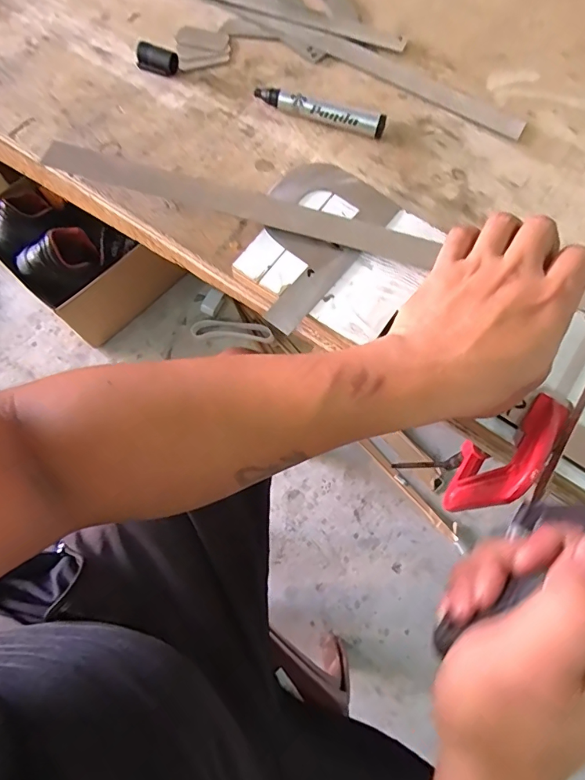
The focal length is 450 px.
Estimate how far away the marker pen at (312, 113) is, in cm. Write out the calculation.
Opposite edges: (254, 96), (384, 128)
True size across the view ≈ 11.7 cm
Size in pixels = √((384 − 254)² + (128 − 96)²) = 134 px
Distance from the camera = focal length × true size / size in pixels = 450 × 11.7 / 134 = 39.3 cm
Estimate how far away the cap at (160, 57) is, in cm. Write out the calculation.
Opposite edges: (135, 53), (178, 67)
True size across the view ≈ 4.1 cm
Size in pixels = √((178 − 135)² + (67 − 53)²) = 45 px
Distance from the camera = focal length × true size / size in pixels = 450 × 4.1 / 45 = 41.0 cm
